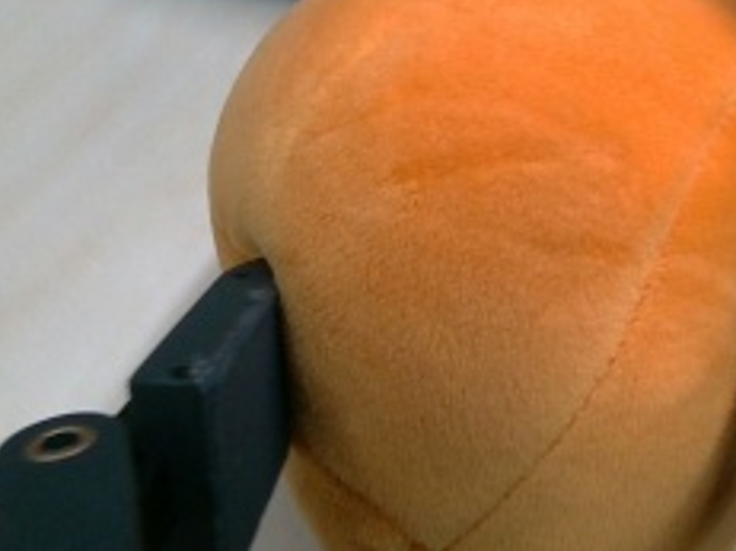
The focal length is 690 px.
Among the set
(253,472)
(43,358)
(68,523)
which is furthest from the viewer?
(43,358)

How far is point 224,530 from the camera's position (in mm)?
74

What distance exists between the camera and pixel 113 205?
0.212m

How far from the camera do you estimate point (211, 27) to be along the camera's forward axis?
267 mm

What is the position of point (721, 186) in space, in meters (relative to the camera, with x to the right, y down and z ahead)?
(0.040, -0.010, 0.074)

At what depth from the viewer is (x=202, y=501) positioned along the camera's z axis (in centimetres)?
7.2

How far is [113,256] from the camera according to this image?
0.660 ft

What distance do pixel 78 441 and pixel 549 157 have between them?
0.176 ft

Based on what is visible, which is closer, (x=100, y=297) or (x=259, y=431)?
(x=259, y=431)

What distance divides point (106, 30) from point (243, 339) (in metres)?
0.225

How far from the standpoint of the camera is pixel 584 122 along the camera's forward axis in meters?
0.072

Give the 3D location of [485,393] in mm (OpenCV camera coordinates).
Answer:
(12, 12, 68)

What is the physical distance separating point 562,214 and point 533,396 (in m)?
0.019

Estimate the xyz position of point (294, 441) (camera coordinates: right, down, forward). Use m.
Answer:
(-0.009, 0.021, 0.091)

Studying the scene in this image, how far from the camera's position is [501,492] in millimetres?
69

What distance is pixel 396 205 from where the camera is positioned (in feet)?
0.239

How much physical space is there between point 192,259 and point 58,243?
0.121 ft

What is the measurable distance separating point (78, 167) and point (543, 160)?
185mm

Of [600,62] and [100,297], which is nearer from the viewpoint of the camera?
[600,62]

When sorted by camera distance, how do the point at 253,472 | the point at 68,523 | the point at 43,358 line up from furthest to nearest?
the point at 43,358 > the point at 253,472 > the point at 68,523

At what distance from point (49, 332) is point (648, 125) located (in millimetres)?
161

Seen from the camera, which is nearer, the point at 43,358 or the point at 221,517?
the point at 221,517

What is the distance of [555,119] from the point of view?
72mm
